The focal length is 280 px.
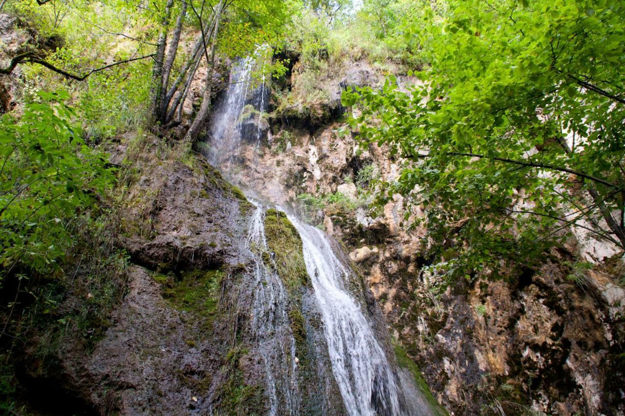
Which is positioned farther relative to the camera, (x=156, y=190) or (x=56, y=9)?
(x=56, y=9)

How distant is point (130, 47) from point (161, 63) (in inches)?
255

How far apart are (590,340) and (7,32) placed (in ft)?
52.1

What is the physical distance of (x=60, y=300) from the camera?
290 centimetres

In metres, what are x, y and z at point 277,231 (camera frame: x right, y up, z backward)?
(-0.70, -0.48, -5.70)

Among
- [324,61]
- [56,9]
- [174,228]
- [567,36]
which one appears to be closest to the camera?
[567,36]

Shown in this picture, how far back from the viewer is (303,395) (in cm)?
348

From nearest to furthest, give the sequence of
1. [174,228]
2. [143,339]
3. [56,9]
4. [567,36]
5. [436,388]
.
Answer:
[567,36] < [143,339] < [174,228] < [436,388] < [56,9]

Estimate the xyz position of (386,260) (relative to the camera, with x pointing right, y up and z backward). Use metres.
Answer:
(2.29, -1.62, -8.78)

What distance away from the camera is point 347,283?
21.7ft

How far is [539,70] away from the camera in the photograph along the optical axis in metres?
2.20

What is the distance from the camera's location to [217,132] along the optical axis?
12.1 meters

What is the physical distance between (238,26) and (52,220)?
8.54 meters

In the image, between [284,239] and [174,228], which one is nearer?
[174,228]

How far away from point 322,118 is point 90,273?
10808mm

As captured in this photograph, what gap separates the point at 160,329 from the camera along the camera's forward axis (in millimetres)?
3371

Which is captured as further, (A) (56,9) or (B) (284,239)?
(A) (56,9)

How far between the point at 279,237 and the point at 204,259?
1.63m

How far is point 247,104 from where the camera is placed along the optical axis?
12.9 m

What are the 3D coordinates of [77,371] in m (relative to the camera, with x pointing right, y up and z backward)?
(-2.17, -1.51, -2.62)

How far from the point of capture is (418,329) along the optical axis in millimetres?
7668

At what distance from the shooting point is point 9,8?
8.03m

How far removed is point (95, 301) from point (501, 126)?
4.68m
